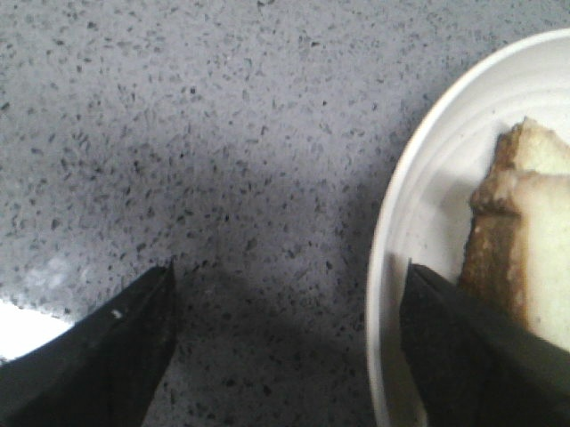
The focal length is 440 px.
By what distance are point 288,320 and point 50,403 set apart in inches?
3.10

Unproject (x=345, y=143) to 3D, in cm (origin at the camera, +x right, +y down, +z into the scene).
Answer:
(2.0, -1.7, 14.8)

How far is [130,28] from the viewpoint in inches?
5.42

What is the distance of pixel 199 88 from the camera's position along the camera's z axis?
14.0cm

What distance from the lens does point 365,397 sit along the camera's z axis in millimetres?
134

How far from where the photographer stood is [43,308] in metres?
0.12

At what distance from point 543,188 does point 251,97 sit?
88 mm

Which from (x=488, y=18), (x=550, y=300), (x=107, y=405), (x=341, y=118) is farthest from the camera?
(x=488, y=18)

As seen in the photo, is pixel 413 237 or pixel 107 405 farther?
pixel 413 237

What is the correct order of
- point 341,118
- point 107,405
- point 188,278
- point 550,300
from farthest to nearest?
point 341,118, point 188,278, point 550,300, point 107,405

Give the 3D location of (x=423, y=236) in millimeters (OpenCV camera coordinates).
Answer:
(45, 14, 144)

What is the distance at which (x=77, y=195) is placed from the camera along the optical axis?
0.410 feet

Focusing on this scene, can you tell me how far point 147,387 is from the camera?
9.2 centimetres

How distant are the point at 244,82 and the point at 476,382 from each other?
107mm

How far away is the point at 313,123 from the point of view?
0.482 feet

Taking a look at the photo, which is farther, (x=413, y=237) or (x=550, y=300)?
(x=413, y=237)

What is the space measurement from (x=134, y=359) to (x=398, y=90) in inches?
4.80

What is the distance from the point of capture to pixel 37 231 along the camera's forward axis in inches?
4.76

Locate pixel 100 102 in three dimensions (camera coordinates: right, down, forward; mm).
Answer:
(-55, -27, 131)

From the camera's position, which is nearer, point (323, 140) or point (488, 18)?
point (323, 140)

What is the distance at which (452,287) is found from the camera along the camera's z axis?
0.10 meters

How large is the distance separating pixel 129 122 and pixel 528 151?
0.415ft

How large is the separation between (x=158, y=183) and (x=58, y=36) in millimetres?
54
